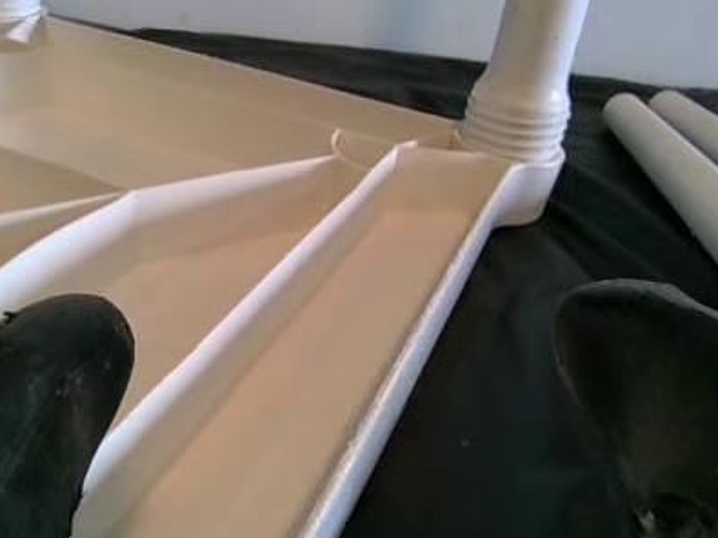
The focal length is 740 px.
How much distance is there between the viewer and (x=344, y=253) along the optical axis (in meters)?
0.294

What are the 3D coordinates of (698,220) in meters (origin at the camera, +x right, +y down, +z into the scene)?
(0.155, -0.022, 0.352)

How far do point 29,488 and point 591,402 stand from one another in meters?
0.068

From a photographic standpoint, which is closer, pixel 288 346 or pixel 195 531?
pixel 195 531

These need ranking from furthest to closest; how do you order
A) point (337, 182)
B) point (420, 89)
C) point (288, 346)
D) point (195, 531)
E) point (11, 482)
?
point (420, 89)
point (337, 182)
point (288, 346)
point (195, 531)
point (11, 482)

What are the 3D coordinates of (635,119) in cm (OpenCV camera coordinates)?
(16.3, -8.9, 45.1)

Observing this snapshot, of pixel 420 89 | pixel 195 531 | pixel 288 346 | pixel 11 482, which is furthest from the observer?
pixel 420 89

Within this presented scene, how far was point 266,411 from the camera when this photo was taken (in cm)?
20.7

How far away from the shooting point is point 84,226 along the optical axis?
0.781 feet

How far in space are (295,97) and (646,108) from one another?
0.754ft

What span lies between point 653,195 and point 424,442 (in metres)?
0.243

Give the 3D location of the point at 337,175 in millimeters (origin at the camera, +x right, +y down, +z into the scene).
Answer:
(-10, -42, 327)

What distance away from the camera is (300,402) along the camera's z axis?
21.5 centimetres

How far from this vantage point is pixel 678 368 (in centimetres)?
8.0

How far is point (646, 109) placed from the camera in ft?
1.507

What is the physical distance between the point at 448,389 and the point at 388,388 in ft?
0.140

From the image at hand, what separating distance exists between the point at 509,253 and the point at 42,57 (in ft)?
0.917

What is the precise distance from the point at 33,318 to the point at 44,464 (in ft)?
0.057

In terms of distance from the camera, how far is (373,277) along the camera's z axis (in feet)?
0.936

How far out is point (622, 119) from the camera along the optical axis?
46.2cm

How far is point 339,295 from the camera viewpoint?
267 mm

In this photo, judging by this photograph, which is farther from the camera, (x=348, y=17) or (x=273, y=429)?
(x=348, y=17)

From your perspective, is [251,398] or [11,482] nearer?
[11,482]
